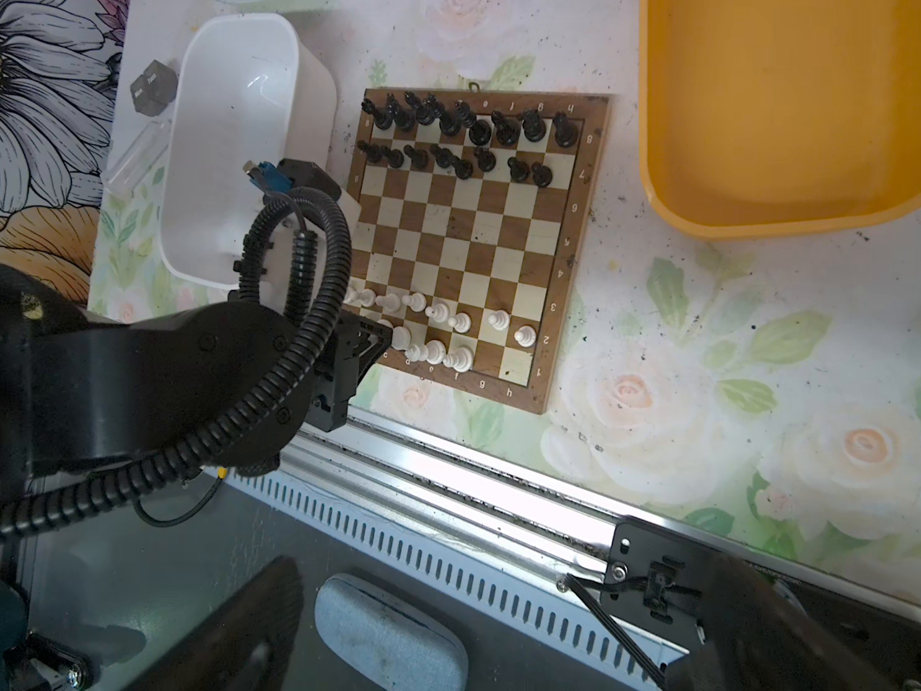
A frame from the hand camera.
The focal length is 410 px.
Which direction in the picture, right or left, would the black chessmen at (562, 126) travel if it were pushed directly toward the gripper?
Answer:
left
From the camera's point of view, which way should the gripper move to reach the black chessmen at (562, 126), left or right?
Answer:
right
